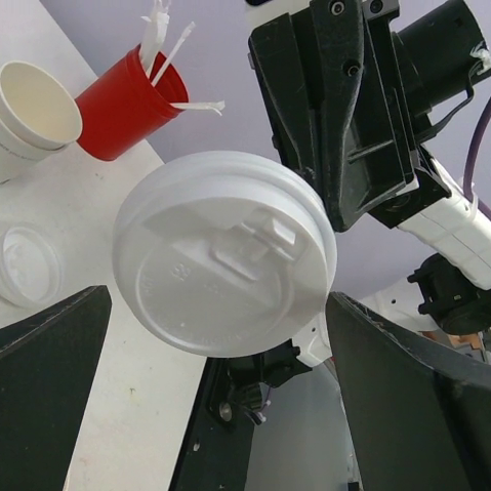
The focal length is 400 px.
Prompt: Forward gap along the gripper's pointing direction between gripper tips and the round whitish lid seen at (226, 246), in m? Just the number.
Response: 0.008

